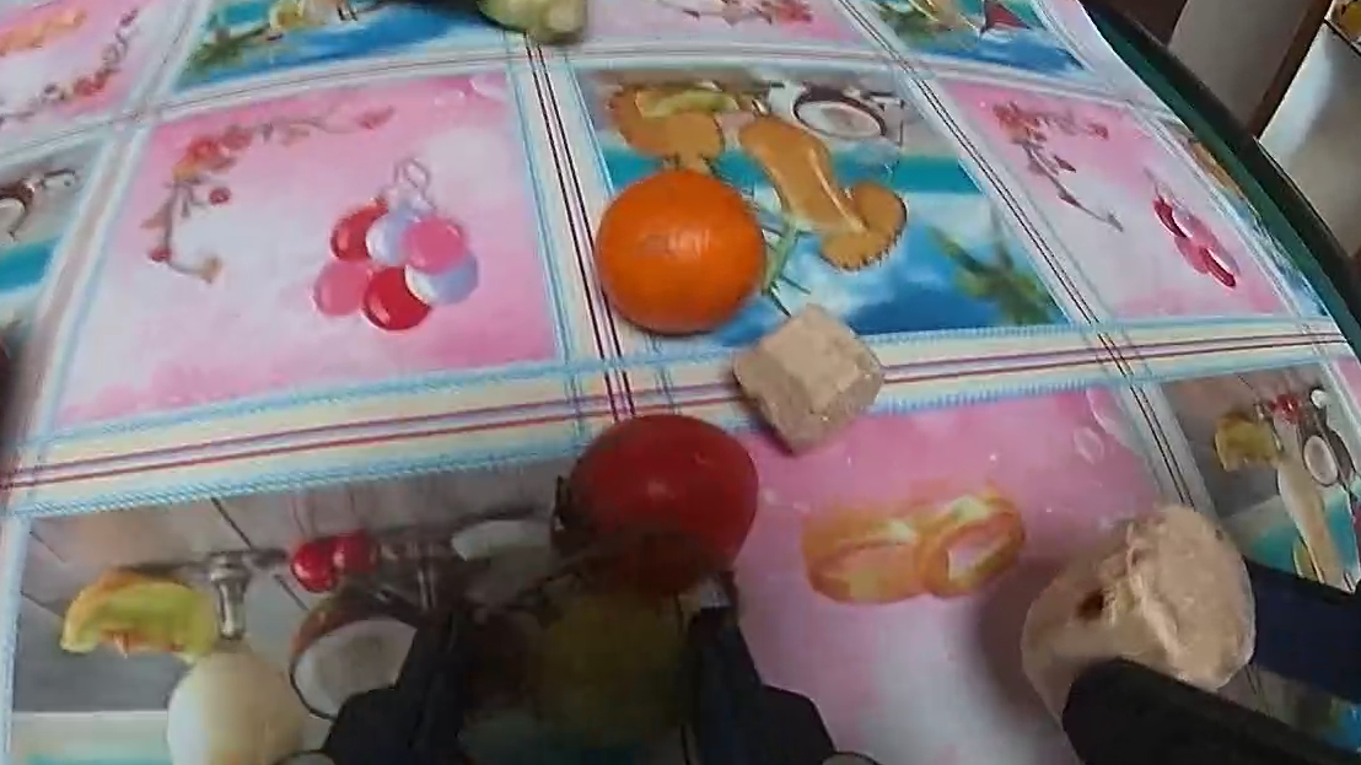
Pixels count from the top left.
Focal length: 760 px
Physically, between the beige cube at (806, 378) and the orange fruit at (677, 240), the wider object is the orange fruit.
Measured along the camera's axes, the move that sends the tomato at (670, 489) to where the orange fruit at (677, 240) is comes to 6 mm to the right, 46 mm up and 33 mm forward.
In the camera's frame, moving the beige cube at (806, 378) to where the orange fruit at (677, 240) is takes 23 mm to the left, 28 mm up and 9 mm forward.
